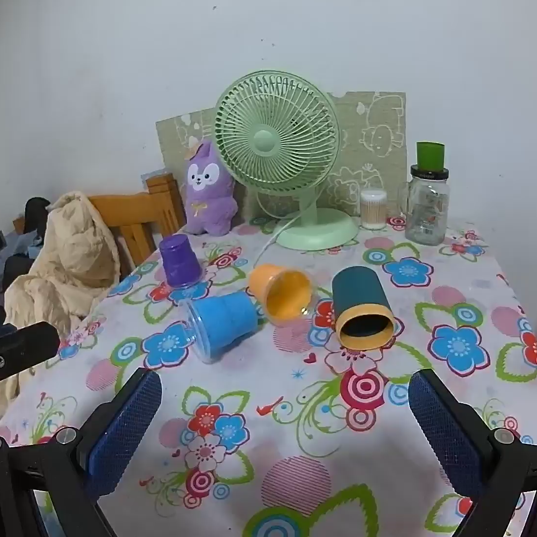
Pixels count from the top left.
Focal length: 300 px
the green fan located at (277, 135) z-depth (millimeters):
410
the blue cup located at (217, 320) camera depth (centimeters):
33.1
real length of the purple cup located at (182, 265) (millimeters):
91
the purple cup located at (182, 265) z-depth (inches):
19.0
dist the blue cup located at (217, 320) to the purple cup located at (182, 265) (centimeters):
19.2
